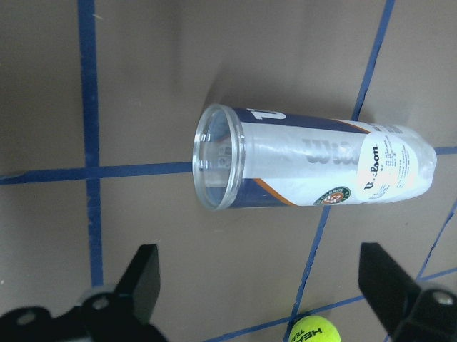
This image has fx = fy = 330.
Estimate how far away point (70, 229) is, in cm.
26.4
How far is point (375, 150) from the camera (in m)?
0.26
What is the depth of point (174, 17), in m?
0.22
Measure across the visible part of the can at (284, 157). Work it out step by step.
True size ≈ 21.5 cm
Endpoints: (192, 157), (435, 157)
Size in the image = 435 - 192 = 243 px
